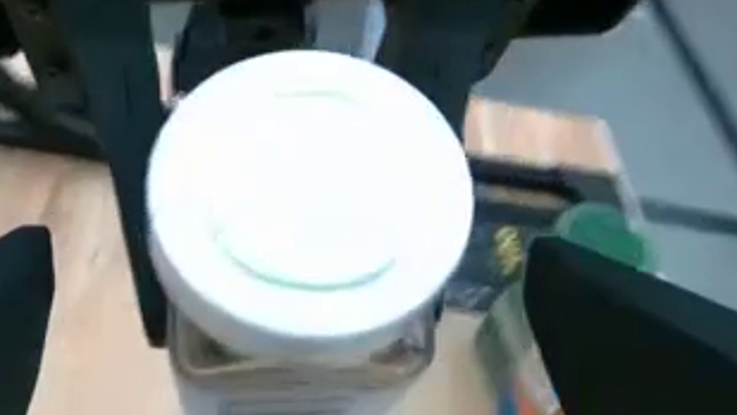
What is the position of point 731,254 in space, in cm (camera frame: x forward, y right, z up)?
(195.7, 80.6, -9.7)

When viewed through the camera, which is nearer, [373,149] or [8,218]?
[373,149]

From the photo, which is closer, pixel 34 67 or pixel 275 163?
pixel 275 163

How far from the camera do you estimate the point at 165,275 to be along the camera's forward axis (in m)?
0.102

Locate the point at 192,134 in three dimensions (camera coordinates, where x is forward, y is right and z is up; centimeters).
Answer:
(10.7, -2.5, 1.0)

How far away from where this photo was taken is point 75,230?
612 mm

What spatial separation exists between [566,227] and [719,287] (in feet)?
5.390

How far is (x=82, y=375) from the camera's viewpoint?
1.737ft

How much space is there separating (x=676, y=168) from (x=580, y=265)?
2.168 m

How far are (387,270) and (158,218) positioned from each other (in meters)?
0.031

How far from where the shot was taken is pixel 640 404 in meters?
0.092

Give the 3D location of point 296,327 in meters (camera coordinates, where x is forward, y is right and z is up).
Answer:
(0.099, -0.009, -0.015)

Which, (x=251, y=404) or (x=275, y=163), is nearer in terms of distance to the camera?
(x=275, y=163)

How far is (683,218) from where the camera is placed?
200.8 cm

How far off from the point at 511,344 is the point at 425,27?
0.857 feet

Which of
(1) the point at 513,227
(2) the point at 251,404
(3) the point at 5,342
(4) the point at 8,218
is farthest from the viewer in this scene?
(1) the point at 513,227

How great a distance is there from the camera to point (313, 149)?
10.8 centimetres

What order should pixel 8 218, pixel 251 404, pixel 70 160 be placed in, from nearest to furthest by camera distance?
1. pixel 251 404
2. pixel 8 218
3. pixel 70 160

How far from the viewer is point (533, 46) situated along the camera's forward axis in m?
2.411

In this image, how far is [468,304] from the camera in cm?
63.7

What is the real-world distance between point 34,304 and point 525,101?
85.95 inches

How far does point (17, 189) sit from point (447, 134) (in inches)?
23.58

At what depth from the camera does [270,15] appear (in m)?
0.189
